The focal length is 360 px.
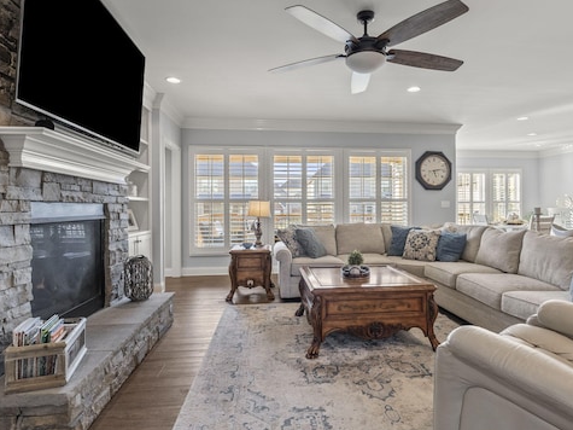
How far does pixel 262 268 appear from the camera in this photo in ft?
14.5

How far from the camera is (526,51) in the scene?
10.4 feet

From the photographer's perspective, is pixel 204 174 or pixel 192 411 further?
pixel 204 174

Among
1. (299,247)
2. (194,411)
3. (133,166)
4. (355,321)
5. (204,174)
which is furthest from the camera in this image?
(204,174)

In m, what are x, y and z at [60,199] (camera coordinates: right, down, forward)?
(-1.51, -0.10, 2.49)

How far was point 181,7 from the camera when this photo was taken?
8.53 feet

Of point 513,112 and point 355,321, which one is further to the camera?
point 513,112

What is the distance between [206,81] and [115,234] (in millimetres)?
2006

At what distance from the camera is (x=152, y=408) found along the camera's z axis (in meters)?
2.13

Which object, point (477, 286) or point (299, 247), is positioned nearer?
point (477, 286)

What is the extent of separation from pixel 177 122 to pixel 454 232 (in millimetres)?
4432

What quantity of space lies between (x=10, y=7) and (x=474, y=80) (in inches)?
165

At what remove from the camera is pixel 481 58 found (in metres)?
3.37

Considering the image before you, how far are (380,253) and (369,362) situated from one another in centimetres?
249

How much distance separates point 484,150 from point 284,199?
6081mm

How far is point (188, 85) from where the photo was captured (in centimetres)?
429

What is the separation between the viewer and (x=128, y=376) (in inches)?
98.0

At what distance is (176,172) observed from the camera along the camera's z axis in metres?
5.90

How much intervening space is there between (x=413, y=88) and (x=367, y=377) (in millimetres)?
3429

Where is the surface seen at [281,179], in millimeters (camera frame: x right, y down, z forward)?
(-69, -614, 6116)

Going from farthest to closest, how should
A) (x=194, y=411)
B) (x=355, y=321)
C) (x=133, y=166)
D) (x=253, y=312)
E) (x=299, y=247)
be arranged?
(x=299, y=247), (x=253, y=312), (x=133, y=166), (x=355, y=321), (x=194, y=411)

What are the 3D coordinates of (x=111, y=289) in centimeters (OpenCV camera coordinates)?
(-152, 65, 322)

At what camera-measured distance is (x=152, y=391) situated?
2.31 m
